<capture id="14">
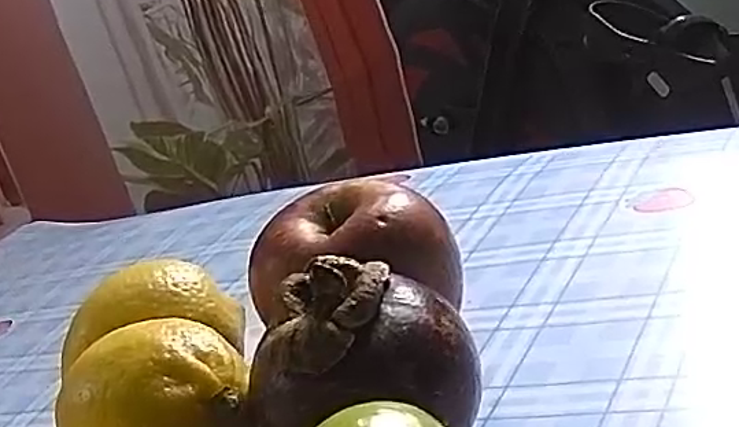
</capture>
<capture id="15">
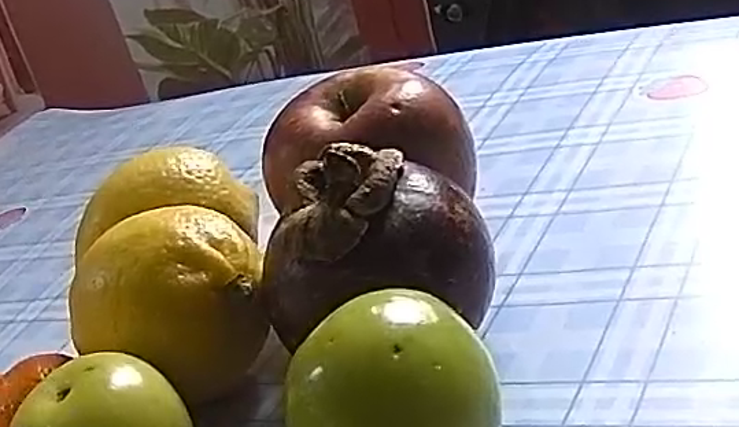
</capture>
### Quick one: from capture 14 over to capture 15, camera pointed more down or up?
down

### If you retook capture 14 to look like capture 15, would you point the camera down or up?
down

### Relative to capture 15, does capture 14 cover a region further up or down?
up

